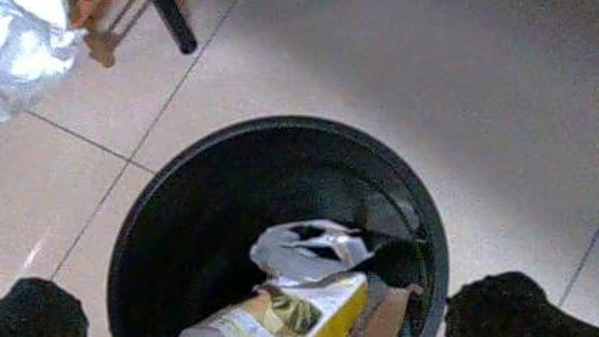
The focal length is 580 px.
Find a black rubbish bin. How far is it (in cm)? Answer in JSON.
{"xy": [260, 174], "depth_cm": 51.0}
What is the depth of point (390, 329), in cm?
54.5
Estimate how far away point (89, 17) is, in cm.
79.6
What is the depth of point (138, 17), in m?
0.86
